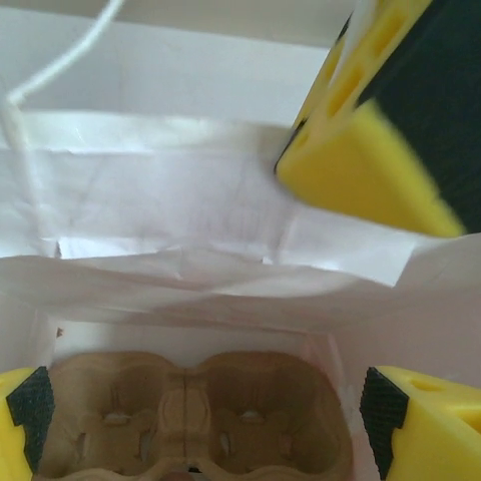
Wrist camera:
Operator: Along the tool's pointing axis, how far past the tip is the brown cup carrier at (128, 426)? Answer in a sentence.
Robot: The brown cup carrier at (128, 426) lies ahead of the gripper tips, along the gripper axis, by 134mm.
Operator: Please report the up or down distance, in the wrist camera image, between the gripper's pointing line and the brown cup carrier at (128, 426). Answer in a sentence.
Robot: The up/down offset of the brown cup carrier at (128, 426) from the tool axis, in the tool frame, is 180mm down.
Operator: Camera view: the brown cup carrier at (128, 426) left or right of the gripper? Answer in a sentence.
Robot: To center on the brown cup carrier at (128, 426), the arm must translate left.
